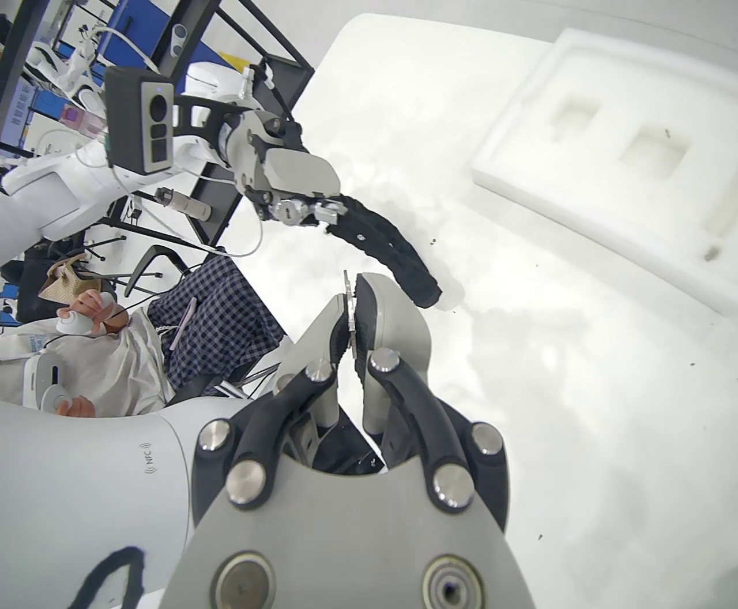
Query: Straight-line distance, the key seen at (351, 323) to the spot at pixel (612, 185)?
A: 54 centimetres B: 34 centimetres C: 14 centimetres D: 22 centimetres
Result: B
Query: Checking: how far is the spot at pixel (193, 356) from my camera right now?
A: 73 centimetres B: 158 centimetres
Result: A
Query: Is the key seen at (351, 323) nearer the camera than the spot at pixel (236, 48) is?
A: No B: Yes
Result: B
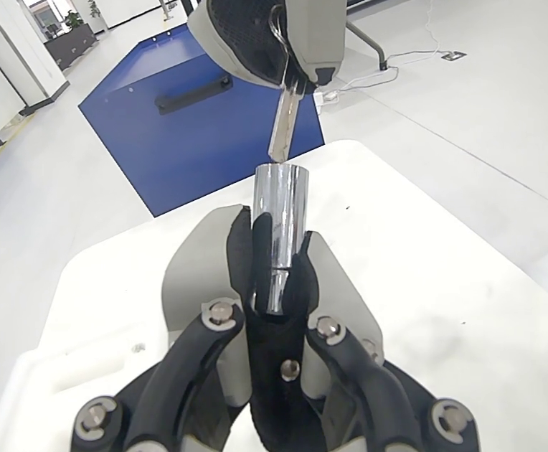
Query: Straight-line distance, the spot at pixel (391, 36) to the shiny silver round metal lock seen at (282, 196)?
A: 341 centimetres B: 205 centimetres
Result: A
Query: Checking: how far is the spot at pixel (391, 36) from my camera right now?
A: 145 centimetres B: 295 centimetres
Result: B
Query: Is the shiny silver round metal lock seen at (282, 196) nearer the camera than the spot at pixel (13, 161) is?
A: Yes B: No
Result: A
